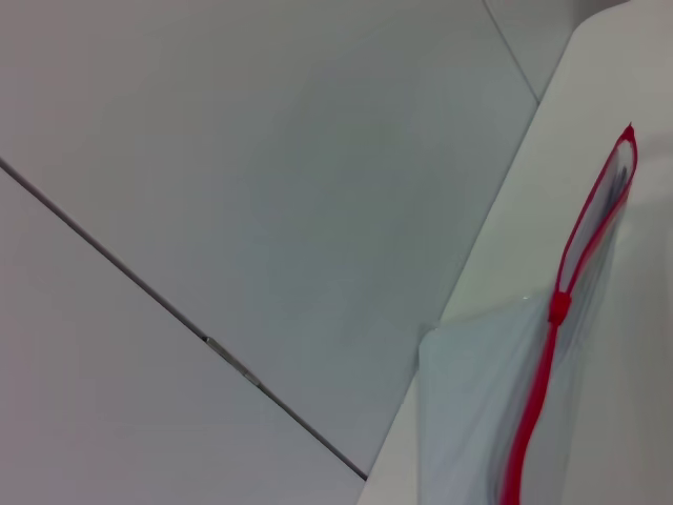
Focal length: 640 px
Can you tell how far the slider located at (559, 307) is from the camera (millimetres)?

430 mm

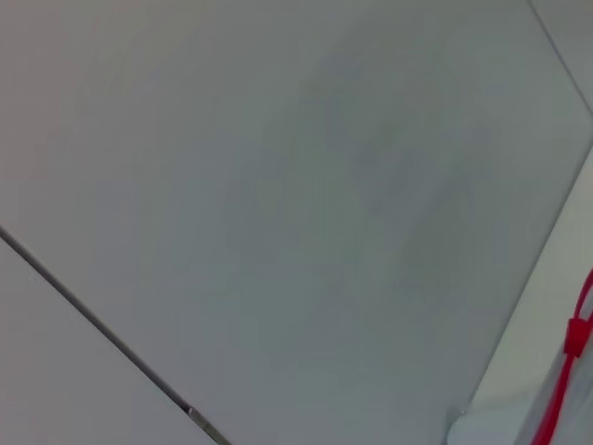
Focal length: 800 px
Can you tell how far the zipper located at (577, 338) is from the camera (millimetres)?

476 mm

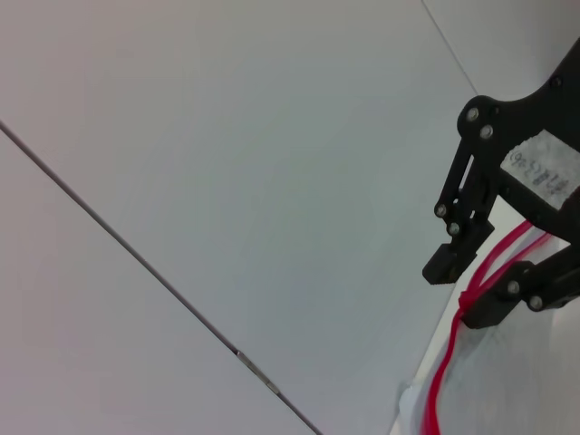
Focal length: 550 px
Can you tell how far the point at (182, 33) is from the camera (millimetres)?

378 mm

